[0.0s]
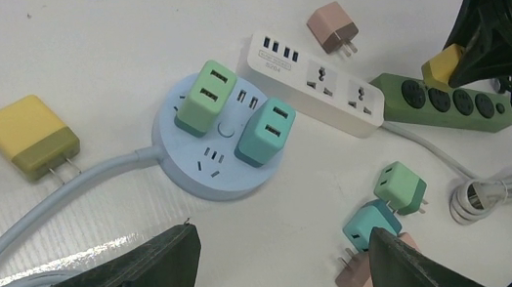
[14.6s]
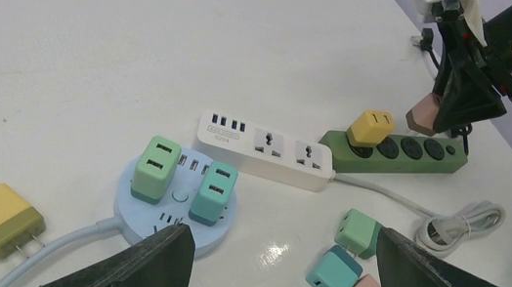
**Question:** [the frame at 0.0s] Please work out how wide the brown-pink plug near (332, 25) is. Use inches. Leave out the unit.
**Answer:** 1.7

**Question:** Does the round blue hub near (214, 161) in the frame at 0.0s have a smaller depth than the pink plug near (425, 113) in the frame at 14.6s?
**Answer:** yep

